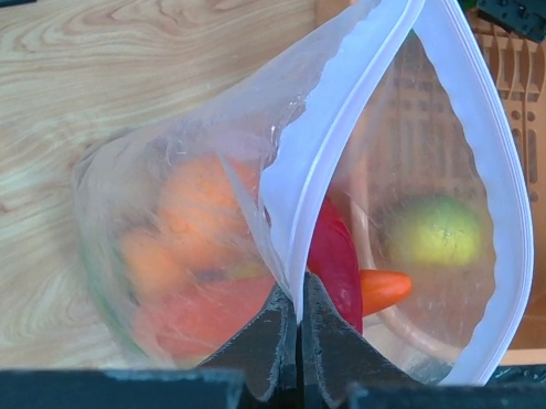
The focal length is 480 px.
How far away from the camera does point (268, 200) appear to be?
0.408 feet

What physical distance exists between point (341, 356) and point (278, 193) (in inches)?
1.94

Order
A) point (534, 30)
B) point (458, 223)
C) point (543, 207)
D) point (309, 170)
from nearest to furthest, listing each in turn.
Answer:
1. point (309, 170)
2. point (458, 223)
3. point (534, 30)
4. point (543, 207)

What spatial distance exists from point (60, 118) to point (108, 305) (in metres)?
0.152

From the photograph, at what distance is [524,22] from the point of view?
0.354 m

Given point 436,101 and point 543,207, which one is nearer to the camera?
point 436,101

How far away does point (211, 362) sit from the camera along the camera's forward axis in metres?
0.079

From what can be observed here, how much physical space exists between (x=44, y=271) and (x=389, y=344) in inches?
11.20

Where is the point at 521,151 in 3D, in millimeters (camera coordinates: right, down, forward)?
(234, -50, 435)

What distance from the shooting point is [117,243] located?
0.358 m

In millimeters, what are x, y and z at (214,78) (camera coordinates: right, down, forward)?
(-49, -106, 412)

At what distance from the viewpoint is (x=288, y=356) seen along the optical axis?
88 mm

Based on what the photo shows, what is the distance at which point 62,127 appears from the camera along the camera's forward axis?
387 millimetres

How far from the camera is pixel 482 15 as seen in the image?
1.221ft

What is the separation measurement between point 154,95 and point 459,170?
0.977ft

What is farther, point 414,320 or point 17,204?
point 17,204

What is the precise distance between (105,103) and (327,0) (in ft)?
0.672

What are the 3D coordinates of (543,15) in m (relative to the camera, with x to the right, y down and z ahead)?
(0.202, -0.141, 0.348)

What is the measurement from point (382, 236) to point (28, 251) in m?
0.285

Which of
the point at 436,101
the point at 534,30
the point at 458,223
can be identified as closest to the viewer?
the point at 436,101

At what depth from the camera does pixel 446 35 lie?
0.133m

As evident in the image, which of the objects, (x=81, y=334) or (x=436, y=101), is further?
(x=81, y=334)

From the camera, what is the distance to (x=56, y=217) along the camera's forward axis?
37.8 cm
